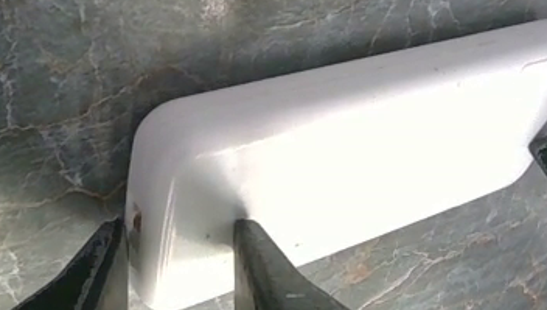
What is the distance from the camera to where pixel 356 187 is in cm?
16.4

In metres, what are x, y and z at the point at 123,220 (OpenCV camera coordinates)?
(-0.035, 0.015, 0.152)

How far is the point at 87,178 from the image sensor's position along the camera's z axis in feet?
0.454

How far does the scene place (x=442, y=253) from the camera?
265 millimetres

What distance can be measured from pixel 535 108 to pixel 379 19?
0.059 m

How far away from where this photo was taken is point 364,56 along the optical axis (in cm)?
16.5

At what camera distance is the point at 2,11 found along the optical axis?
0.105 metres

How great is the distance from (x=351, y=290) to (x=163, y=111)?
0.133m

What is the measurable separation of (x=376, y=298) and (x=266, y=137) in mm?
142

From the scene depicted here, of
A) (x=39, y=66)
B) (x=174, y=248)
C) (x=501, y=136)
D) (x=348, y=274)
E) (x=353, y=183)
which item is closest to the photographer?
(x=39, y=66)

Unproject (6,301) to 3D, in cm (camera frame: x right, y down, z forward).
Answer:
(-6.1, 3.4, 14.8)

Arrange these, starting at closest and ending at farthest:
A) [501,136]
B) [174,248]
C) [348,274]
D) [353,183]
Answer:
[174,248], [353,183], [501,136], [348,274]

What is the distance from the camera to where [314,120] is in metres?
0.141

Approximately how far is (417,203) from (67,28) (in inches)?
4.33

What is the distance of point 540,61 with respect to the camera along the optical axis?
181 millimetres

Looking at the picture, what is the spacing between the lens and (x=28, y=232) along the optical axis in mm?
139

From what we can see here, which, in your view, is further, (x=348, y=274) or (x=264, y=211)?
(x=348, y=274)

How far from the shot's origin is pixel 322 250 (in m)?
0.175

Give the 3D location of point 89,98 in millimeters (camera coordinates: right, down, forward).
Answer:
(-36, -11, 126)

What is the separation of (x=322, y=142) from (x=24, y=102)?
6.2cm

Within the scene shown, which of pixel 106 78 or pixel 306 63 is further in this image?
pixel 306 63

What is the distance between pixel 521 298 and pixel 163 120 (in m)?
0.277

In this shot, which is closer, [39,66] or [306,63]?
[39,66]
